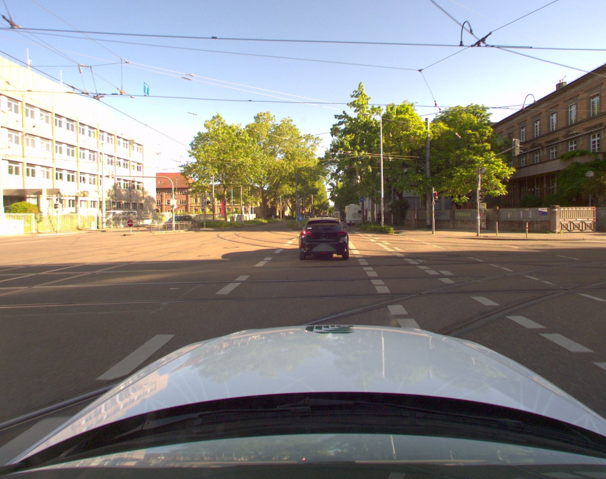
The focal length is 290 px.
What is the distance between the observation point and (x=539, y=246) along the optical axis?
39.8 feet

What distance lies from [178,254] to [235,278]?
21.1 feet

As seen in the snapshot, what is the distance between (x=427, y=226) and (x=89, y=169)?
64.4 metres

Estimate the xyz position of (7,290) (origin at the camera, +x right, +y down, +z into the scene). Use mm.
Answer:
(-6723, 1102, 7408)

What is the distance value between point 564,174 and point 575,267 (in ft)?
89.5

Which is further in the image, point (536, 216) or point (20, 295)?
point (536, 216)

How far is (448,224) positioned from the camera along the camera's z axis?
25.4 m

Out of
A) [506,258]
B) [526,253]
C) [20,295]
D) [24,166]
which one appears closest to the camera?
[20,295]

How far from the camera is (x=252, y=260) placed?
10.5m

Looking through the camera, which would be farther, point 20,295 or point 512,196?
point 512,196

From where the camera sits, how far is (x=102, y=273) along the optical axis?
9.01 meters

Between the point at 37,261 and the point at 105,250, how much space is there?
128 inches

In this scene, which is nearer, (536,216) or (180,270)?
(180,270)

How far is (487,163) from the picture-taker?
2117 cm

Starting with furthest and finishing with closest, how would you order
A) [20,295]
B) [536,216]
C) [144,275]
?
1. [536,216]
2. [144,275]
3. [20,295]

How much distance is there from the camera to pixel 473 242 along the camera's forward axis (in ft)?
46.3

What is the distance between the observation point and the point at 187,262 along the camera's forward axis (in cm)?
1053

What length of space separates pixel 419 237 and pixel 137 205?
242ft

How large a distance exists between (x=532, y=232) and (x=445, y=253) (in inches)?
513

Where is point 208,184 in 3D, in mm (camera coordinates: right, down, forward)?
(-13550, -8041, 43252)

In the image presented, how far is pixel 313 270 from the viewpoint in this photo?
8148mm

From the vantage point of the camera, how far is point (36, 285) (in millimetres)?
7733

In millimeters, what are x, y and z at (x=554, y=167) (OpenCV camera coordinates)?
(26891, -7608, 28778)
